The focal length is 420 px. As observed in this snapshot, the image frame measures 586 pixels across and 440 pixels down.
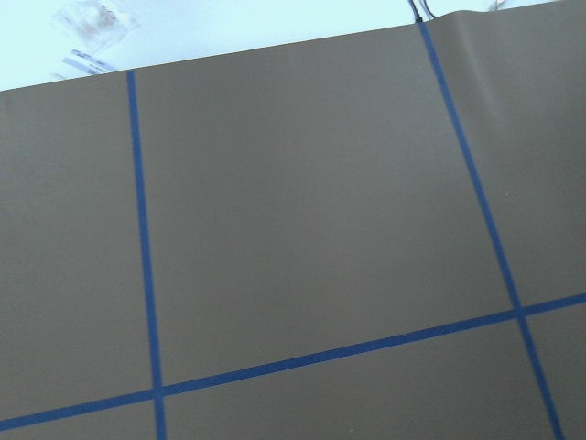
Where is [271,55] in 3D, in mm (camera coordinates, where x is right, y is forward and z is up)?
(-28, 561, 220)

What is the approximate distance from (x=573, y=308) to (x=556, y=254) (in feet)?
0.207

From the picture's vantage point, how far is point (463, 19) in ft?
1.906

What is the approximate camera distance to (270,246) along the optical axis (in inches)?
19.33

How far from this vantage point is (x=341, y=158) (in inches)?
20.63

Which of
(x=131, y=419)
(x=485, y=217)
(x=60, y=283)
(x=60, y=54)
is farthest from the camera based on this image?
(x=60, y=54)

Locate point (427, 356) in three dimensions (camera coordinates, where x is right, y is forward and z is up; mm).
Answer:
(146, 462, -146)

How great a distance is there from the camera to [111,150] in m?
0.518

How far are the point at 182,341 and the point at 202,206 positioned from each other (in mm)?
154

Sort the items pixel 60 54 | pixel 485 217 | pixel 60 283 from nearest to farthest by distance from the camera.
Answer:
pixel 60 283 < pixel 485 217 < pixel 60 54

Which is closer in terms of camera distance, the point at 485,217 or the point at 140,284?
the point at 140,284

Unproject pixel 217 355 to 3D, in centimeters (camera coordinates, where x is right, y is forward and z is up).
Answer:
(-8.1, 45.7, -14.3)

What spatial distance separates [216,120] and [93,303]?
25.8cm

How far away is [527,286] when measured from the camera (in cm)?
48.6

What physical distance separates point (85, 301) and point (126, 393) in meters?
0.110

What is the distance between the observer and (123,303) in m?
0.469

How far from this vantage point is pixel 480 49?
1.862 ft

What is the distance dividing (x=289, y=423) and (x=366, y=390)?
0.087m

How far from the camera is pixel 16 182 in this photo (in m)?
0.504

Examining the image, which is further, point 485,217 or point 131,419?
point 485,217

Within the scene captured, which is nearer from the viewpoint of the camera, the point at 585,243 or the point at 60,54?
the point at 585,243

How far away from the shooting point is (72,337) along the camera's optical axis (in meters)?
0.457

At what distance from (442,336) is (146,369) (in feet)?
1.059
